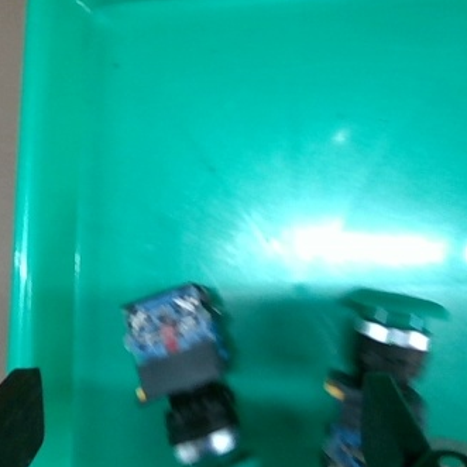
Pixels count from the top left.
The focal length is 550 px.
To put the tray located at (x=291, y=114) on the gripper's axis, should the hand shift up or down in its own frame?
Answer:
up
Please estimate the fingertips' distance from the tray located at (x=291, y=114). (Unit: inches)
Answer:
5.5 inches
